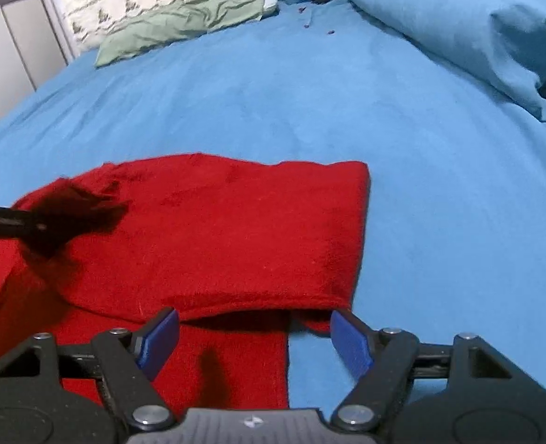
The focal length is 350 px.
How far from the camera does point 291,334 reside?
157 millimetres

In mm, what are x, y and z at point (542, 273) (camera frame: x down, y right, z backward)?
(29, 169, -166)

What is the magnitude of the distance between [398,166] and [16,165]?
634mm

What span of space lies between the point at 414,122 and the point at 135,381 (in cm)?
34.0

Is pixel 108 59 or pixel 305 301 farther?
pixel 108 59

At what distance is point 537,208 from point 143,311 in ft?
0.90

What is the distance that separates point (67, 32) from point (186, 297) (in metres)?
1.75

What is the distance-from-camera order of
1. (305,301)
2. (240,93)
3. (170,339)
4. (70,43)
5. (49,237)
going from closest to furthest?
1. (170,339)
2. (305,301)
3. (49,237)
4. (240,93)
5. (70,43)

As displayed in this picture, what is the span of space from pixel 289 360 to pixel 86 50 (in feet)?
5.41

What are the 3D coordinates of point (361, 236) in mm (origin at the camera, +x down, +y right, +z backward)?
(9, 56, -215)

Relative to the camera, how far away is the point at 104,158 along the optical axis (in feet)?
1.42

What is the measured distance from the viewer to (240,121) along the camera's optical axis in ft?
1.38

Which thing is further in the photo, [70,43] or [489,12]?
[70,43]

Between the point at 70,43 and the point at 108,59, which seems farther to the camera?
the point at 70,43

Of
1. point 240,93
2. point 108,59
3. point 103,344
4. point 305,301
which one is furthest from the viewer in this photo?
point 108,59

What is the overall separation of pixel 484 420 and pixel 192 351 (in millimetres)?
132

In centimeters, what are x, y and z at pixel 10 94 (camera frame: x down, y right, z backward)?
(-58.4, -113.4, -112.5)

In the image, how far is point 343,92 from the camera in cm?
41.9

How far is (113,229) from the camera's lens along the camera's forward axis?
23.7 cm

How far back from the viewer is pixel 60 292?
0.623ft

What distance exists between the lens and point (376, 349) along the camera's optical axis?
9.4 cm

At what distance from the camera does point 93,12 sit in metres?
1.19

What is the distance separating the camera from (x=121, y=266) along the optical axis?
0.666 ft
